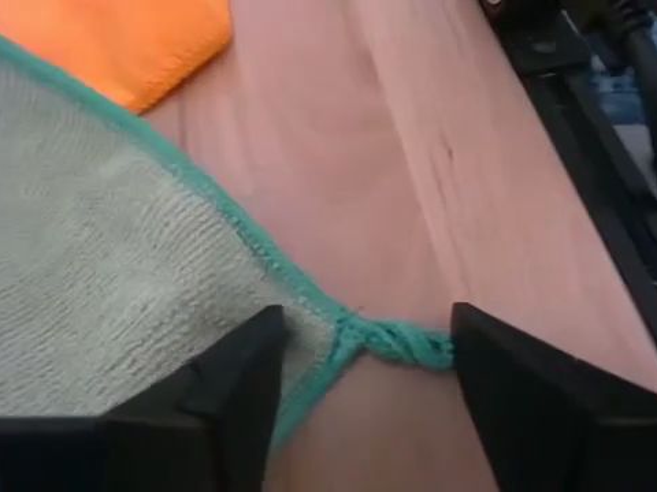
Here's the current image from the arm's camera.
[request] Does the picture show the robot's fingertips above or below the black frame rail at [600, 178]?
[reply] Below
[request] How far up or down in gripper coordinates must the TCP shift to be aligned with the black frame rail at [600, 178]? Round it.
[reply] Up by 3 centimetres
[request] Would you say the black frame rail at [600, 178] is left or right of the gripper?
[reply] Right
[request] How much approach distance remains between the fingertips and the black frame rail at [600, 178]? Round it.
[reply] About 2 centimetres
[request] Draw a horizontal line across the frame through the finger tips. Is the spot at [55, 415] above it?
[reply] No
